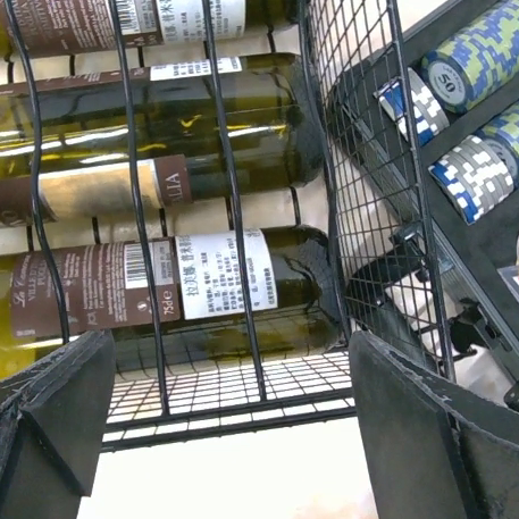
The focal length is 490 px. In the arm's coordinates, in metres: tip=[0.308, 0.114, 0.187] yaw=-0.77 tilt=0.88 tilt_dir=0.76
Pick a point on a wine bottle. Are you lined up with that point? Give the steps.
Wine bottle: pixel (195, 259)
Where the gripper would land if lowered straight down: (220, 316)
Gap right in the image ≈ -0.012 m
Gap up in the image ≈ 0.028 m
Image right, in the arm's axes = (cos(yaw), sin(yaw)) = (cos(-0.77), sin(-0.77)) = (0.718, -0.696)
Image up, in the arm's axes = (-sin(yaw), cos(yaw)) = (0.696, 0.718)
Move = gap right × image right + gap up × image up = -0.012 × (0.718, -0.696) + 0.028 × (0.696, 0.718) = (0.011, 0.028) m
Goal = tip + move = (0.308, 0.114) + (0.011, 0.028) = (0.319, 0.142) m
Length of the move = √(0.011² + 0.028²) = 0.030 m
Lined up (within 0.02 m)? 0.030 ≥ 0.02, so no
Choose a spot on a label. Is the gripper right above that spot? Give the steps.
Label: pixel (89, 191)
Where the gripper would land if lowered straight down: (220, 316)
Gap right in the image ≈ -0.066 m
Gap up in the image ≈ 0.062 m
Image right, in the arm's axes = (cos(yaw), sin(yaw)) = (cos(-0.77), sin(-0.77)) = (0.718, -0.696)
Image up, in the arm's axes = (-sin(yaw), cos(yaw)) = (0.696, 0.718)
Move = gap right × image right + gap up × image up = -0.066 × (0.718, -0.696) + 0.062 × (0.696, 0.718) = (-0.004, 0.090) m
Goal = tip + move = (0.308, 0.114) + (-0.004, 0.090) = (0.304, 0.204) m
Length of the move = √((-0.004)² + 0.090²) = 0.090 m
Lined up (within 0.02 m)? 0.090 ≥ 0.02, so no
